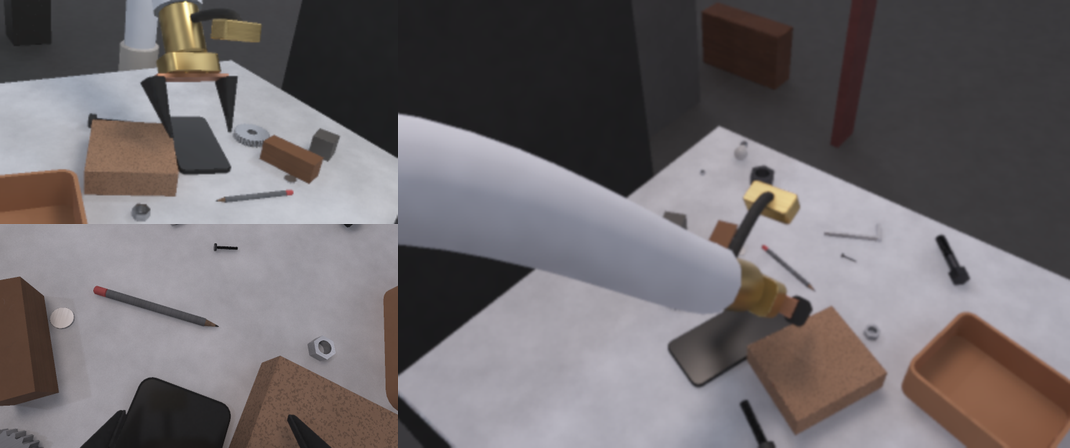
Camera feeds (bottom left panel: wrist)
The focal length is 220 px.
Operator: How far must the fingertips go to be at the block at pixel [24, 344], in millimeters? Tell me briefly.
Robot: Roughly 129 mm.
